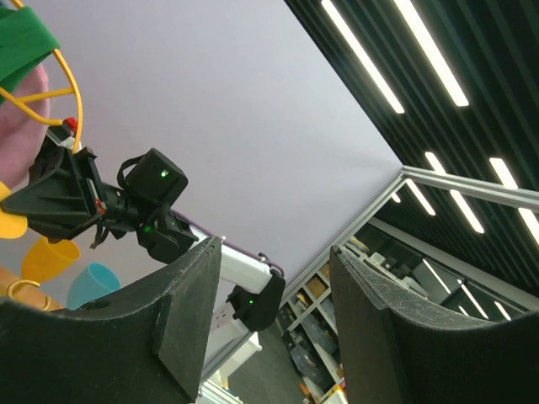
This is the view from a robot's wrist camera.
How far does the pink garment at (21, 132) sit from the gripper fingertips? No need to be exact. I'd put it at 38 cm.
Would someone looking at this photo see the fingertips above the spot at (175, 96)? No.
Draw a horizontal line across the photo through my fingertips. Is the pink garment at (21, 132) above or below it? The pink garment at (21, 132) appears above the fingertips in the photo.
